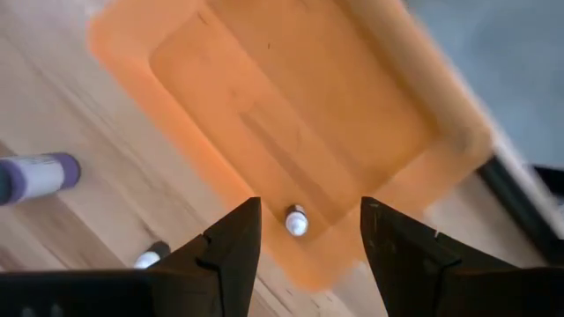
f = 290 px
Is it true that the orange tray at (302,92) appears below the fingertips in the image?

No.

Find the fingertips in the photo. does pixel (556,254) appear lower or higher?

Lower.

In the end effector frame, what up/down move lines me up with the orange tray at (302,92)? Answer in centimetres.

2.0 centimetres up.

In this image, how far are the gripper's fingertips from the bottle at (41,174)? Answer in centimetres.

Approx. 23.0 centimetres.

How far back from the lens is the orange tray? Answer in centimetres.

Approx. 26.5 centimetres.

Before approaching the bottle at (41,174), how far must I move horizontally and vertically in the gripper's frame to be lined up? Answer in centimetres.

20.2 centimetres left, 3.3 centimetres down.

